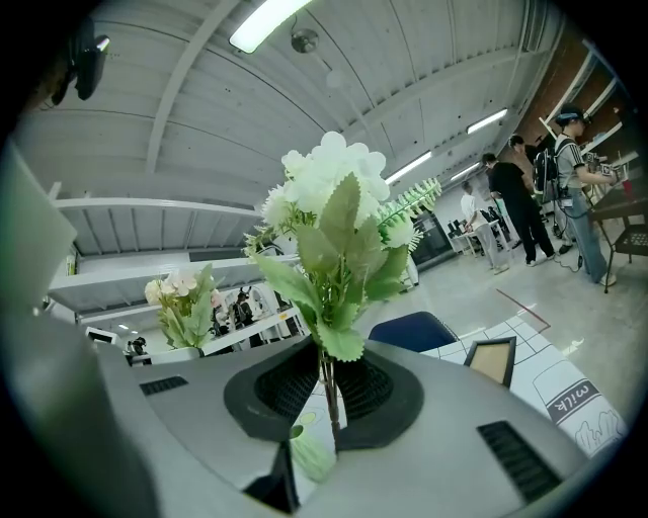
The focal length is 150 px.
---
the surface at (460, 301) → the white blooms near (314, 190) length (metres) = 3.47
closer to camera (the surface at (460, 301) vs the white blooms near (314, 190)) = white blooms near (314, 190)
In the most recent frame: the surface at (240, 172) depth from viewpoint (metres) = 1.78
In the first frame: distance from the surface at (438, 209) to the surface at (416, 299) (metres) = 3.00
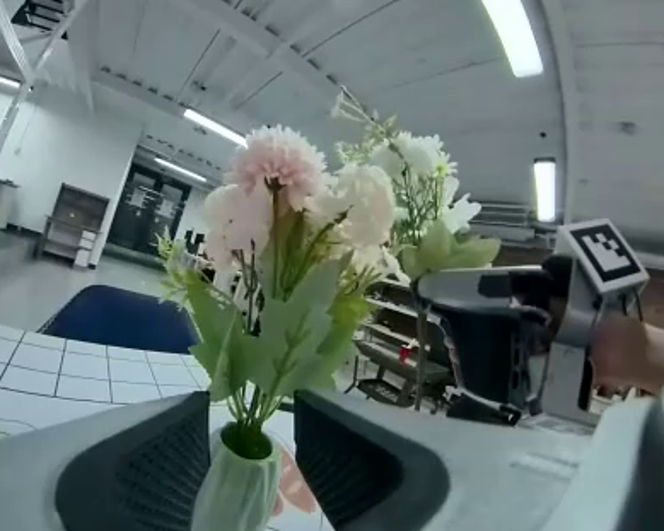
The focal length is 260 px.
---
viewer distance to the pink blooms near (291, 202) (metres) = 0.13
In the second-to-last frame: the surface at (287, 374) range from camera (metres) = 0.07
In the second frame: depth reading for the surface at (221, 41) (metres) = 1.84
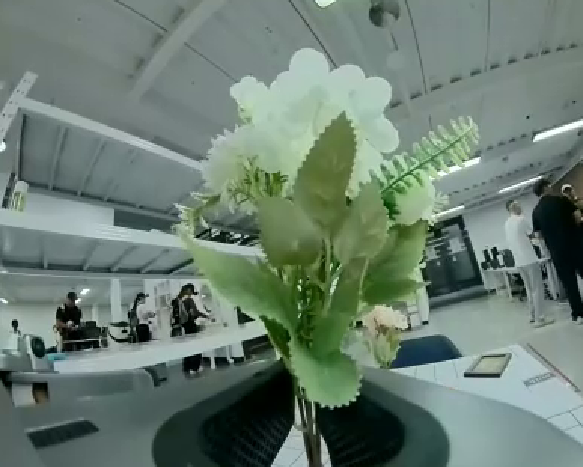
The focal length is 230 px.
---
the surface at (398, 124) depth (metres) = 2.23
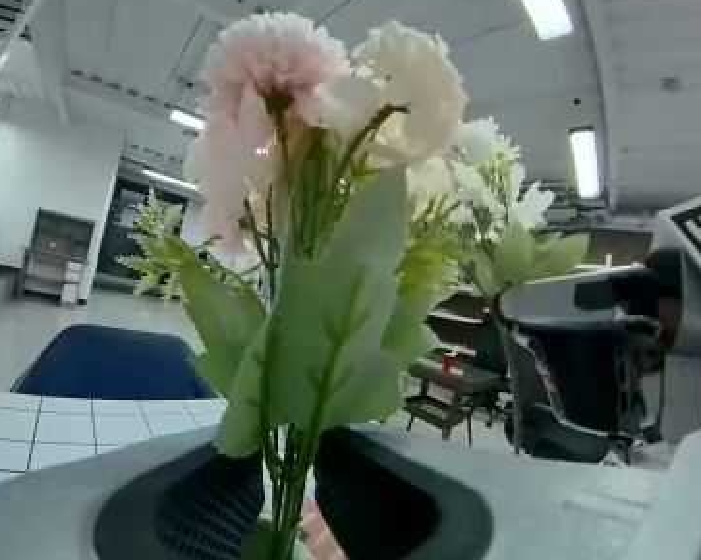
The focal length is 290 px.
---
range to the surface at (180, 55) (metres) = 2.04
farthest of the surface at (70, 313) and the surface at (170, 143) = surface at (170, 143)
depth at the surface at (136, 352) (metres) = 0.47
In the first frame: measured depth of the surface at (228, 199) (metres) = 2.09
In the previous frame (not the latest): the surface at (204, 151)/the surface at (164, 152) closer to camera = surface at (164, 152)
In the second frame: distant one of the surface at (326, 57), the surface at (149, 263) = surface at (149, 263)
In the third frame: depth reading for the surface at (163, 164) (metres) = 1.06
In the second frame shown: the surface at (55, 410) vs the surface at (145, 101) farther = surface at (145, 101)
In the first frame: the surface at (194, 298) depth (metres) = 0.21
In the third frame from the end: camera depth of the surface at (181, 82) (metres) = 2.47
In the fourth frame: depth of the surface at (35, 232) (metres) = 2.58
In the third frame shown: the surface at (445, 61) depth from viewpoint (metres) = 1.65
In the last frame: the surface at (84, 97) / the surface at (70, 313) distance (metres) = 2.91
